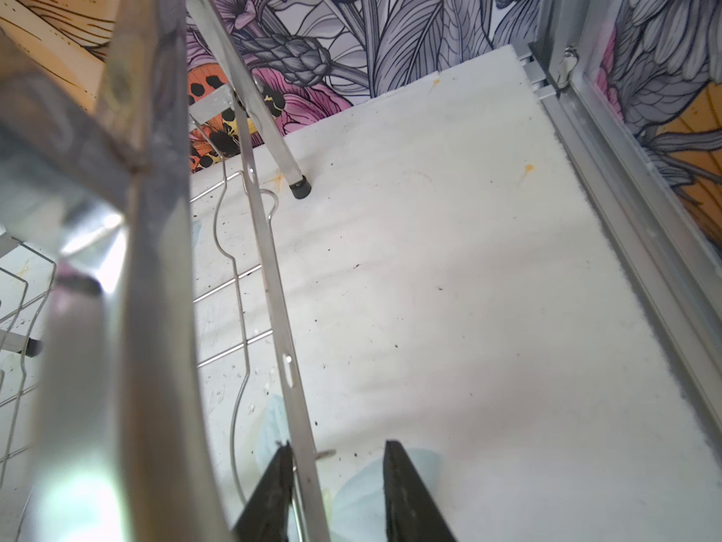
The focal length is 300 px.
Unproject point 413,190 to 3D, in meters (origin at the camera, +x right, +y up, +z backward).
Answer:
(0.036, 0.052, -0.220)

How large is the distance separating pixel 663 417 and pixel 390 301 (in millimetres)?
126

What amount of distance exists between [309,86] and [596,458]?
0.313 meters

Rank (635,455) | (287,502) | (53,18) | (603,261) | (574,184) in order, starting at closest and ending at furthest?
(287,502)
(635,455)
(603,261)
(574,184)
(53,18)

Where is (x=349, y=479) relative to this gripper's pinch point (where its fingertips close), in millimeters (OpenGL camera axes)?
(3, -45, -60)

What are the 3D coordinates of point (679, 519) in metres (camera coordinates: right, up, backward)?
(0.117, -0.086, -0.117)

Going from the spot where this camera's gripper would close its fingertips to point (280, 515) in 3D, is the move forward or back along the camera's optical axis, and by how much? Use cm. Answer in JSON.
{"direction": "back", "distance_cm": 2.5}

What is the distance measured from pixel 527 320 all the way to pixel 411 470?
11.1cm

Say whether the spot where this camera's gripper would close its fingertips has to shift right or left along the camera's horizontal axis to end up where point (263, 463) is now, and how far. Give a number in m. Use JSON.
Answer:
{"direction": "left", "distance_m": 0.048}

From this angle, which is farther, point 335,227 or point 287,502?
point 335,227

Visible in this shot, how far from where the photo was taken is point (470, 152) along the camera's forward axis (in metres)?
0.220

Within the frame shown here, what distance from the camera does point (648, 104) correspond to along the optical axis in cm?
22.5

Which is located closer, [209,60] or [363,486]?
[363,486]

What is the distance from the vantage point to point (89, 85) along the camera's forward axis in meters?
0.252

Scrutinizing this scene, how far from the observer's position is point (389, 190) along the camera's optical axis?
22.6 centimetres

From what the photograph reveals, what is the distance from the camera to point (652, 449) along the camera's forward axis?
0.420 ft

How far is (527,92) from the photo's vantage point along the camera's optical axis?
0.748ft

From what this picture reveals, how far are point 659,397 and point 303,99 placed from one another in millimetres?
312

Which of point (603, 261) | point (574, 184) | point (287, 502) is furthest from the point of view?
point (574, 184)

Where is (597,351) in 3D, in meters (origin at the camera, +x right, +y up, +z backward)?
(0.108, -0.035, -0.148)

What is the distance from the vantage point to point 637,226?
216 mm

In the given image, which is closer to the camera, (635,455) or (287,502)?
(287,502)

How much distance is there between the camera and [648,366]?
0.461 feet

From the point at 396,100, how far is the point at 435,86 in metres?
0.032

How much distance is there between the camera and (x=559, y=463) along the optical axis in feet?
0.437

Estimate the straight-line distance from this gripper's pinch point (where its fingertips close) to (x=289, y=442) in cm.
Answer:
7.3

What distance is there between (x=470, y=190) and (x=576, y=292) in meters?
0.082
